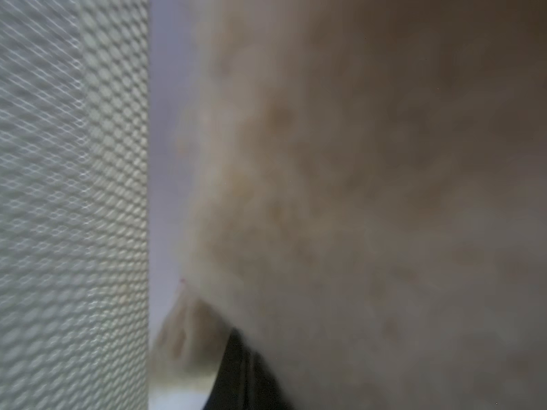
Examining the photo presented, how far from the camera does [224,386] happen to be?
2.41 inches

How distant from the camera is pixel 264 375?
65 mm

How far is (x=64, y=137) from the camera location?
68 millimetres

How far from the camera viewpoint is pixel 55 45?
0.205 ft

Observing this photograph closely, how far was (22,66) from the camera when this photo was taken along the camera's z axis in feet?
0.195

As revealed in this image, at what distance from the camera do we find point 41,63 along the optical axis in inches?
2.42

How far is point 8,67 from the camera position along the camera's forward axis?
5.8 centimetres

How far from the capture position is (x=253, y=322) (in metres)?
0.086

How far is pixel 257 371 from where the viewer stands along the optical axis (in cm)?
6.9
